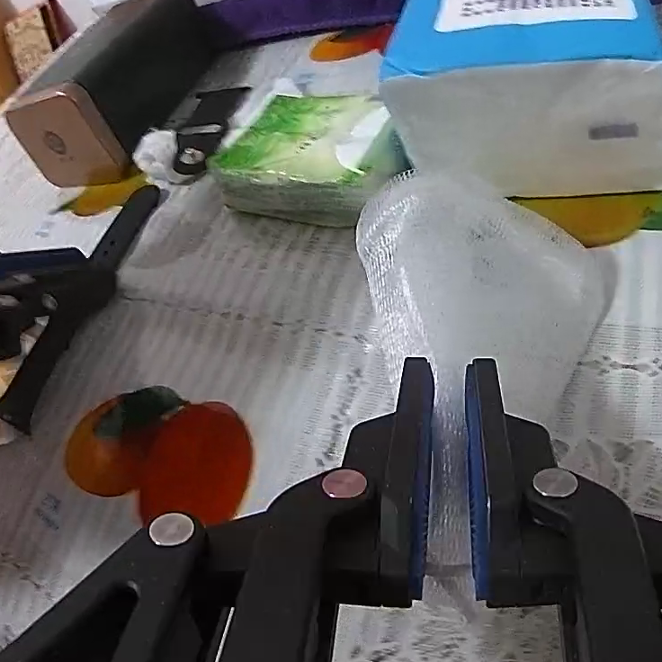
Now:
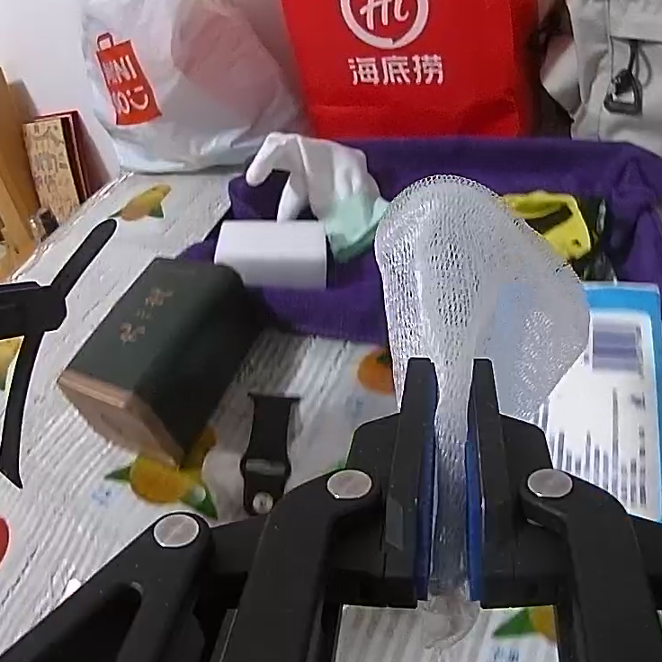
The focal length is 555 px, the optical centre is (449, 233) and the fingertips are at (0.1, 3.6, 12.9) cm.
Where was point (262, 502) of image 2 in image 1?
[191, 155]
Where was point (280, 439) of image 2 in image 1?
[222, 111]
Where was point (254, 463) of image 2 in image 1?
[191, 129]
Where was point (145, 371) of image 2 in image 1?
[89, 65]
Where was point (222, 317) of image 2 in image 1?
[175, 39]
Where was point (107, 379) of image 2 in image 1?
[52, 83]
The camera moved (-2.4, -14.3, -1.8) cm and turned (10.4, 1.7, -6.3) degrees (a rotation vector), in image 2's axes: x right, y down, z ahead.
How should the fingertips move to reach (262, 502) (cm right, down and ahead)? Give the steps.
In image 1: (191, 155)
Lens distortion: too large to triangulate
Depth ≈ 24.8 cm
Right of the camera ≈ -9.6 cm
Down from the camera ≈ 13.7 cm
Offset = (right, down, depth) − fingertips = (-9.6, 13.7, 24.8) − (0.1, 3.6, 12.9) = (-9.7, 10.1, 11.9) cm
Would closing now pinch that exact spot? no
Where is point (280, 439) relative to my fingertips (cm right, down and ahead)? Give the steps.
In image 1: (222, 111)
Lens distortion: too large to triangulate
Depth ≈ 28.8 cm
Right of the camera ≈ -9.5 cm
Down from the camera ≈ 11.6 cm
Offset = (right, down, depth) − fingertips = (-9.5, 11.6, 28.8) − (0.1, 3.6, 12.9) = (-9.6, 8.0, 15.9) cm
Would closing now pinch that exact spot? no
